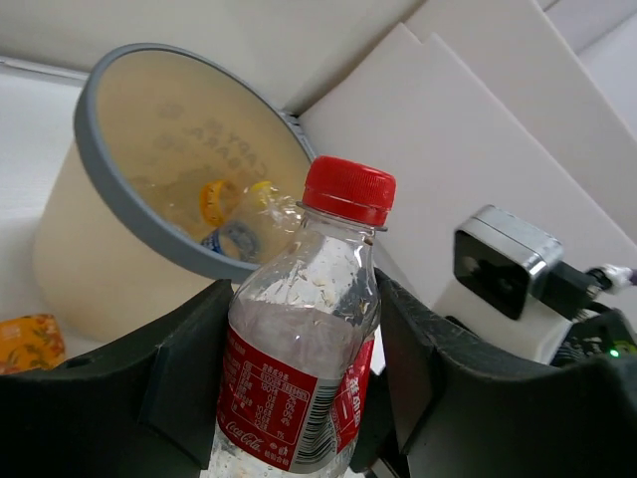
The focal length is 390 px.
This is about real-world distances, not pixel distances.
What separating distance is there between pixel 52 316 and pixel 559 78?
913mm

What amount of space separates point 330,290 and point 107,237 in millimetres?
240

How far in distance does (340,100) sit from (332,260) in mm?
945

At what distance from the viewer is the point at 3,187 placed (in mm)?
438

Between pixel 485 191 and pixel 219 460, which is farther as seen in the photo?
pixel 485 191

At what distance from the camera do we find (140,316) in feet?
1.205

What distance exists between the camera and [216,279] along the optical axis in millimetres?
295

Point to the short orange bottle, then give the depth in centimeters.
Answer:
(25, 344), 33.4 centimeters

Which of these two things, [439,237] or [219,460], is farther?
[439,237]

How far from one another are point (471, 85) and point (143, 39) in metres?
0.644

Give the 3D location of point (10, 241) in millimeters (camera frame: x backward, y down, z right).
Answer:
(-416, -3, -336)

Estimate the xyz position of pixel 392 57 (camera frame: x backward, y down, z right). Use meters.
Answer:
(-0.914, -0.442, 0.168)

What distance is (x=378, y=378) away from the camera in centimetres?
21.2

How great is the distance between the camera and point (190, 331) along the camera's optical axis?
0.317 ft

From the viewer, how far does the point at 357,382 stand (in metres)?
0.124

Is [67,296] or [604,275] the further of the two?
[67,296]

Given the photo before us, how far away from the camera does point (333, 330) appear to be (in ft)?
0.376

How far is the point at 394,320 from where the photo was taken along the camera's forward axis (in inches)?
4.34
